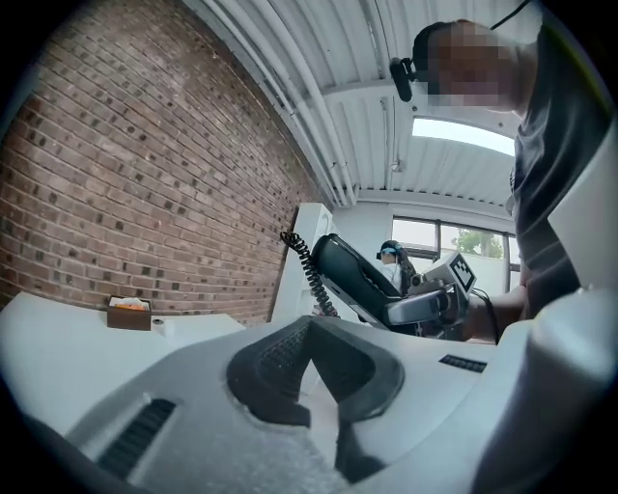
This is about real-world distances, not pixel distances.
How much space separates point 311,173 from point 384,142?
1095 mm

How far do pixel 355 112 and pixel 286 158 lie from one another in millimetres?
989

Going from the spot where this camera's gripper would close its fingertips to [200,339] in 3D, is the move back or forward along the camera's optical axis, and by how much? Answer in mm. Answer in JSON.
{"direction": "forward", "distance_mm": 417}

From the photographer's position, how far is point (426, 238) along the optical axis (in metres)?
2.45

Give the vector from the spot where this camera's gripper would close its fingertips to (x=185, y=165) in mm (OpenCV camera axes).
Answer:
(-687, -487, 490)

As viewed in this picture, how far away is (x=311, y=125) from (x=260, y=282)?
5.234 feet

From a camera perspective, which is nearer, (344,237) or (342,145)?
(342,145)

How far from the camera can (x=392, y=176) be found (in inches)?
84.92

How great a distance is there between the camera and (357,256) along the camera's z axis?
0.545ft

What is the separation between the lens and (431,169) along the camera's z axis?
1712 millimetres

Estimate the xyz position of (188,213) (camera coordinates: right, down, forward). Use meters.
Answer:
(-0.679, -0.172, 0.675)

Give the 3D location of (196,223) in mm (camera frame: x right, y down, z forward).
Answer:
(-661, -122, 725)

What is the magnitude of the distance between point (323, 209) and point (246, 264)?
97.6 centimetres

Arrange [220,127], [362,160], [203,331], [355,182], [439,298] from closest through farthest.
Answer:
[439,298] < [203,331] < [220,127] < [362,160] < [355,182]

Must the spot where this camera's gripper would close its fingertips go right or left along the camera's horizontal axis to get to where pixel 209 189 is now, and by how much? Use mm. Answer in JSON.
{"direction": "left", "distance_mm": 622}

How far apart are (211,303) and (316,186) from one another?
196.3 cm

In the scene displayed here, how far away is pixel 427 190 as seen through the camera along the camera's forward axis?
2200mm

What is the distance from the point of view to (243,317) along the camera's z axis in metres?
1.13

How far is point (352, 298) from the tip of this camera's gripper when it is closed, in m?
0.07

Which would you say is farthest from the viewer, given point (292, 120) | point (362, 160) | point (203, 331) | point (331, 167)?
point (362, 160)

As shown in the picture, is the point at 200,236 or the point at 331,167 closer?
the point at 200,236

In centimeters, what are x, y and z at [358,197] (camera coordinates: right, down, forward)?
(98.4, -93.8, 275.3)

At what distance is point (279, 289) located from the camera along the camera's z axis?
1.45 meters

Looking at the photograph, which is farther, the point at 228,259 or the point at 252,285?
the point at 252,285

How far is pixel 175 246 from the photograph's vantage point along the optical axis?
62.8cm

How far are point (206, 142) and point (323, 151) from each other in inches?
49.31

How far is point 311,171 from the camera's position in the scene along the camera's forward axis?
1918mm
